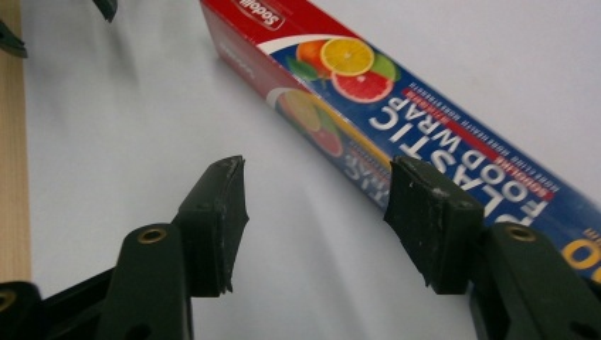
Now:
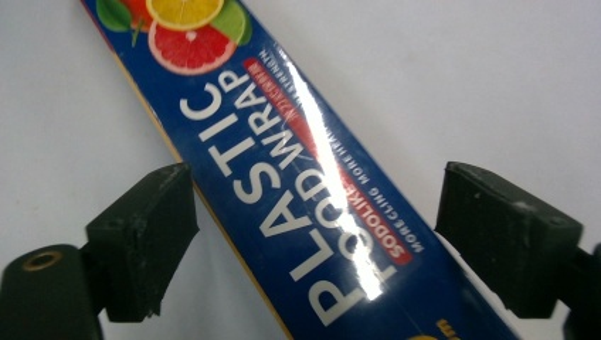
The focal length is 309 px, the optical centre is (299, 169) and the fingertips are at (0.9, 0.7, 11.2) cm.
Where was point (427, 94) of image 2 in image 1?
[495, 105]
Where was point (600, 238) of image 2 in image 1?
out of view
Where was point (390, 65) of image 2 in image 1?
[462, 89]
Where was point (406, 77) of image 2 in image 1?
[476, 95]
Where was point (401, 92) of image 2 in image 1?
[475, 106]
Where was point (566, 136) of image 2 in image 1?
out of view
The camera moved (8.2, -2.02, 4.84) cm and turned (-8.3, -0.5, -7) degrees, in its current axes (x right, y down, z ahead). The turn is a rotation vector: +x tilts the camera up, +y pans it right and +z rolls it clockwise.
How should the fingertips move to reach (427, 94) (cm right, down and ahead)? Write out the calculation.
In image 1: (495, 105)
Lens distortion: small
Corrected for the turn = (495, 105) rotated by (8.3, 0.5, 7) degrees = (515, 82)
Shift in x = 515 - 427 = 88 px
Pixels from centre = 515 - 299 = 216 px
Depth = (focal length * move right - pixels from centre * move ahead) / shift = (309 * 8.2 - 216 * 4.84) / 88 = (2533.8 - 1045.44) / 88 = 1488.36 / 88 = 16.9 cm
Right of the camera = (x - centre x) * depth / focal length = (427 - 299) * 16.9 / 309 = 7.0 cm
Down from the camera = (y - centre y) * depth / focal length = (94 - 169) * 16.9 / 309 = -4.1 cm
Offset = (right, down, depth) - fingertips = (7.0, -4.1, 16.9) - (0.9, 0.7, 11.2) = (6.1, -4.8, 5.7) cm
Between the fingers? no
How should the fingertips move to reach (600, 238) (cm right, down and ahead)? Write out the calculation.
In image 1: out of view, so can't triangulate
Estimated depth ≈ 14.0 cm
Right of the camera = (x - centre x) * depth / focal length = (600 - 299) * 14.0 / 309 = 13.6 cm
Down from the camera = (y - centre y) * depth / focal length = (238 - 169) * 14.0 / 309 = 3.1 cm
Offset = (right, down, depth) - fingertips = (13.6, 3.1, 14.0) - (0.9, 0.7, 11.2) = (12.7, 2.4, 2.8) cm
Between the fingers? no
